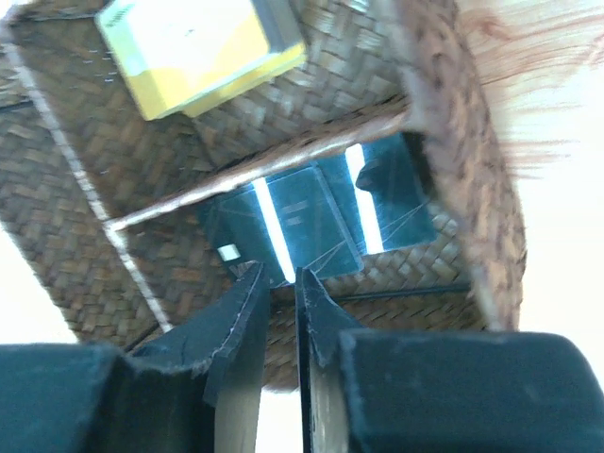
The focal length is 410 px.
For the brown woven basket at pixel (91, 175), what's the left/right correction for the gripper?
8.8 centimeters left

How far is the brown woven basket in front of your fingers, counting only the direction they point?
approximately 5.2 centimeters

